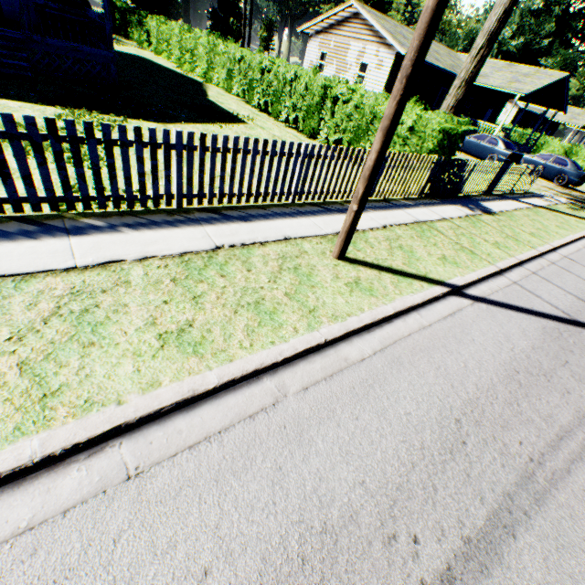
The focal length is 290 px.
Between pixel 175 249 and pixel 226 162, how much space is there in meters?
2.01

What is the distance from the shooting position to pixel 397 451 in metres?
2.71

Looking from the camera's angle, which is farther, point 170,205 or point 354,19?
point 354,19

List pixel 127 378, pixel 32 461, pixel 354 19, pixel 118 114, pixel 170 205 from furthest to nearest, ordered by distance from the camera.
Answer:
1. pixel 354 19
2. pixel 118 114
3. pixel 170 205
4. pixel 127 378
5. pixel 32 461

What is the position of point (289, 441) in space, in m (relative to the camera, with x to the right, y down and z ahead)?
(-0.03, 1.30, 2.55)

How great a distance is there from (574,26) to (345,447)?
272ft

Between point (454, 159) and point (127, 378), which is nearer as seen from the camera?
point (127, 378)

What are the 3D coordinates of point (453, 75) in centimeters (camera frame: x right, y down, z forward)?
(1269, -1708, 2302)

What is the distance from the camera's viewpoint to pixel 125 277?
3461mm

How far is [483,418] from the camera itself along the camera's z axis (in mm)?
3236

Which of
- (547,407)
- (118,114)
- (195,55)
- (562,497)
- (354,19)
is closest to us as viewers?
(562,497)

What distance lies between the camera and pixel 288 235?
5238mm

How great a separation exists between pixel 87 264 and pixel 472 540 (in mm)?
4623

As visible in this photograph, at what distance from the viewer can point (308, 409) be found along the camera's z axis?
2.83 m

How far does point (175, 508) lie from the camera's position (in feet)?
6.61

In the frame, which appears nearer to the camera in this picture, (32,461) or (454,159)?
(32,461)

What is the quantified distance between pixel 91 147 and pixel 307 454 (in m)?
4.63

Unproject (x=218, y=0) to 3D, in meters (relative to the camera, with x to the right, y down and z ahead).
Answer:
(-15.46, -61.37, 61.47)

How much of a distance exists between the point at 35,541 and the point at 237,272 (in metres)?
2.99

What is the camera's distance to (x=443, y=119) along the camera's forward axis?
9055mm

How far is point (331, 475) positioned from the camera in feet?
7.91

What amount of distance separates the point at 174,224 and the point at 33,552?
3920mm

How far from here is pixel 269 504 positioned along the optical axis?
2160 mm
